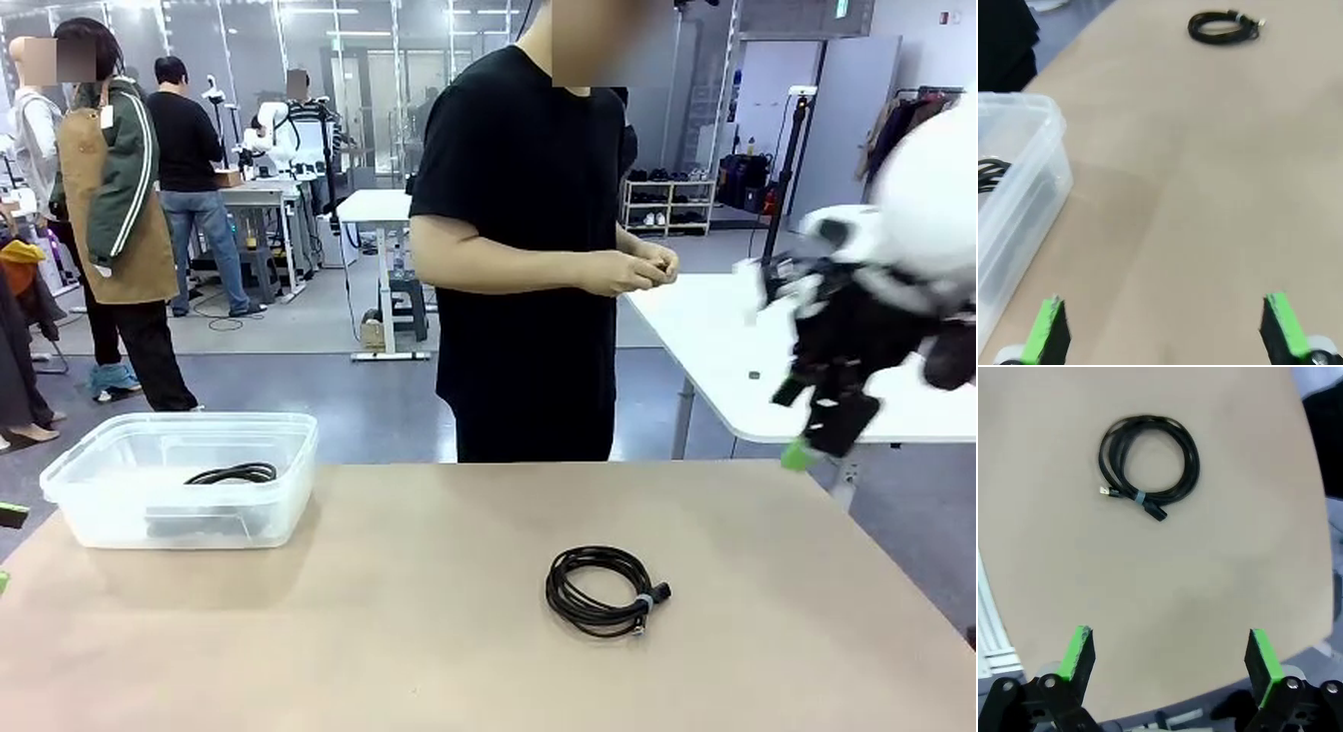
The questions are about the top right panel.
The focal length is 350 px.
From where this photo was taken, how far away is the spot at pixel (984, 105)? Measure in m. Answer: Around 0.407 meters
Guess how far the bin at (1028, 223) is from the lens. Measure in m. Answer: Around 0.346 meters
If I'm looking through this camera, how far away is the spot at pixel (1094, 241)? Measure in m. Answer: Around 0.371 meters
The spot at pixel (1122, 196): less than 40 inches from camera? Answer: Yes
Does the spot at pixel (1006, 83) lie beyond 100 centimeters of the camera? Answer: No
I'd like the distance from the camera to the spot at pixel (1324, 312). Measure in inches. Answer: Around 11.3 inches
